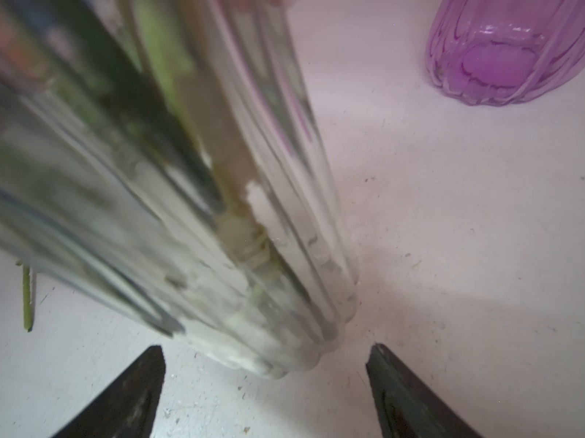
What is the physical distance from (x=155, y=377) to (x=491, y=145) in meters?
0.254

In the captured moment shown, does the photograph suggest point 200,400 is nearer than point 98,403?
No

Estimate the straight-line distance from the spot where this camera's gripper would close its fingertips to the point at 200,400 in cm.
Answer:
9.9

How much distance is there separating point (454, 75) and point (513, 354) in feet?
0.631

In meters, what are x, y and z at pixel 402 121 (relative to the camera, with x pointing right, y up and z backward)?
(0.094, 0.080, -0.227)

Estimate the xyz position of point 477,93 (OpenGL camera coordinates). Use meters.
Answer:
(0.144, 0.093, -0.212)

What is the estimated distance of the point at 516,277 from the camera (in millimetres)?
164

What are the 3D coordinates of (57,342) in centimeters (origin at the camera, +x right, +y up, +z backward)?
(-19.6, -9.7, -18.4)

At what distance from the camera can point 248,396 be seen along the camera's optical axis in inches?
6.02

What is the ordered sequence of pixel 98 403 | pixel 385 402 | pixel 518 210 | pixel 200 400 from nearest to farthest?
pixel 98 403 < pixel 385 402 < pixel 200 400 < pixel 518 210

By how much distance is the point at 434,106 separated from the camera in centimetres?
22.9

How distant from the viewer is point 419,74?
0.248 meters

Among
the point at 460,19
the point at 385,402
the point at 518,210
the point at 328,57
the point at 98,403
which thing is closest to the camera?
the point at 98,403

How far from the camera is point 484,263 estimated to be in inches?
6.67

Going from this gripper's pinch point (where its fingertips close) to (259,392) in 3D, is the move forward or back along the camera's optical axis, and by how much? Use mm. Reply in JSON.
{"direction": "forward", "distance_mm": 60}

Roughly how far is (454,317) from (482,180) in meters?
0.097

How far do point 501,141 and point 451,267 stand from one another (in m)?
0.107

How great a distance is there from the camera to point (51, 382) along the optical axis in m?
0.171

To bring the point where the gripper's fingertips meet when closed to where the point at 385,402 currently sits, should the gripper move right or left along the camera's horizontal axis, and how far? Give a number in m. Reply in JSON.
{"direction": "right", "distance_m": 0.043}

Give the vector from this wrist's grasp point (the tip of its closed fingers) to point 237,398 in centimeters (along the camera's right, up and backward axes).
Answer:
(-2.4, -5.7, -6.0)

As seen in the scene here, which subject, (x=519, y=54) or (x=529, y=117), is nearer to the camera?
(x=519, y=54)

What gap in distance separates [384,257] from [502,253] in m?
0.069

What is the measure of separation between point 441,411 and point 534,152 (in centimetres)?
20.7

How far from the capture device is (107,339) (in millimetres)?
179

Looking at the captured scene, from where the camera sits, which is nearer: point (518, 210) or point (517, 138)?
point (518, 210)

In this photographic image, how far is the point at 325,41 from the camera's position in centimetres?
29.7

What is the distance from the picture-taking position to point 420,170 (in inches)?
8.02
